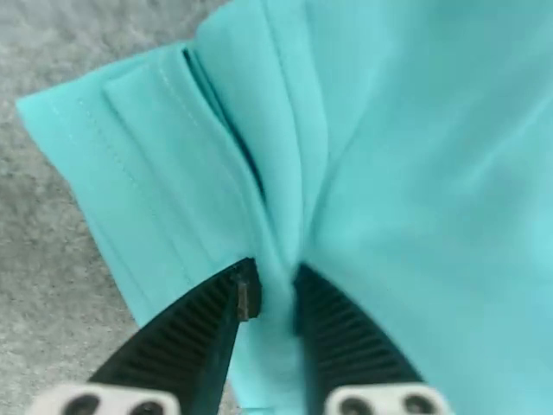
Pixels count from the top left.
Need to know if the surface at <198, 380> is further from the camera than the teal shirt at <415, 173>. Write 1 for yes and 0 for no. 0
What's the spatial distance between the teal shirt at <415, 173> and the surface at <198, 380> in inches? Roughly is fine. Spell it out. three inches
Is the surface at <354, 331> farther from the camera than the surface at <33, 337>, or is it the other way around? the surface at <33, 337>
